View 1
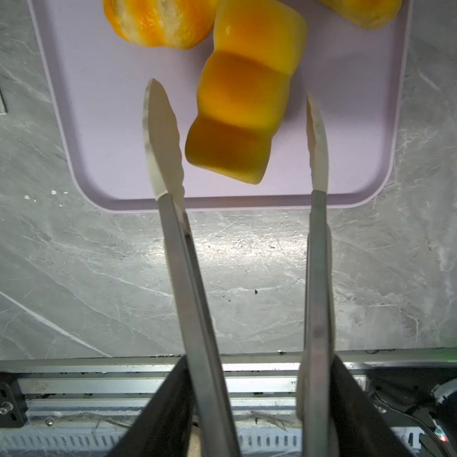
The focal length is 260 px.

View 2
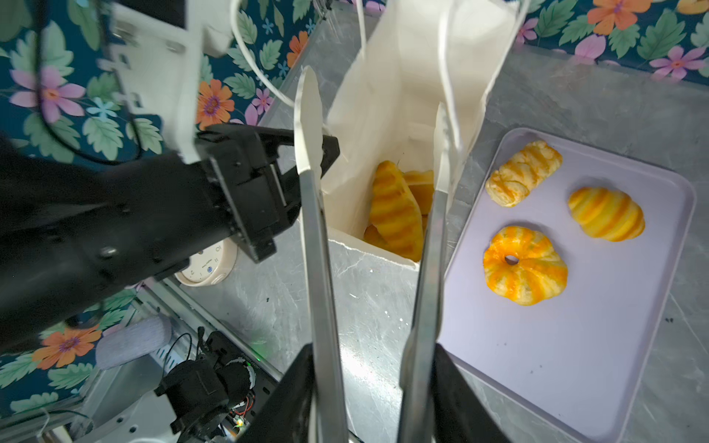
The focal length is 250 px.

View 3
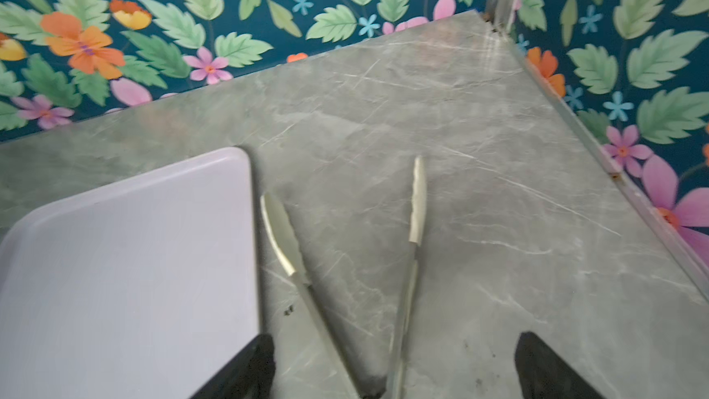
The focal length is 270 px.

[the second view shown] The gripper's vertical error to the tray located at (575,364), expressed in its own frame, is 24.9 centimeters down.
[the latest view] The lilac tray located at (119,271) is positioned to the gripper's left.
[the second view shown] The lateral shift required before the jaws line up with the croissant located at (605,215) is 33.1 centimeters right.
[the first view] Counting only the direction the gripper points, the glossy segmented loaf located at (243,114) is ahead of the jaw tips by 8.9 centimeters.
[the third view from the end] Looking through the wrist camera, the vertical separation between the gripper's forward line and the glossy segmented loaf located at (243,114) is 7.3 centimeters up.
